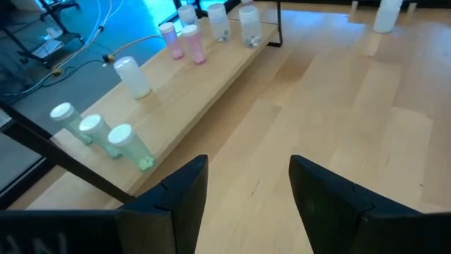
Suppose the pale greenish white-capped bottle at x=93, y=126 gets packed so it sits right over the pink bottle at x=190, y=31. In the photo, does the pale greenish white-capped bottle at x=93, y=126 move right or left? right
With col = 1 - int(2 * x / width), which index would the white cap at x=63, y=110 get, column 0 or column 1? column 1
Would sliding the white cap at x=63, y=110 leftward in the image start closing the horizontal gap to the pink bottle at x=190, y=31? no
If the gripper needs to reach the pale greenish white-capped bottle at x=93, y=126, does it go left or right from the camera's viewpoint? left
